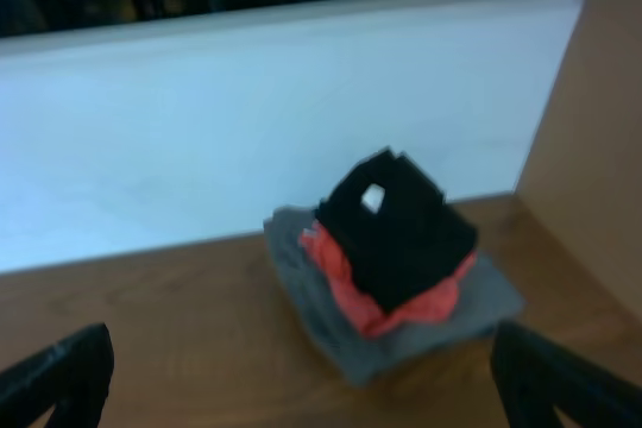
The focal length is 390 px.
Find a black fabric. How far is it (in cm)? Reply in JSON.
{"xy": [406, 244], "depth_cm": 47.8}
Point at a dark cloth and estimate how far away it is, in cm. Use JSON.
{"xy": [490, 302], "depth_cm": 52.3}
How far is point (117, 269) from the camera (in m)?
0.702
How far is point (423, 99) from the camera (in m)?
0.633
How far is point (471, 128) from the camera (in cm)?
68.6
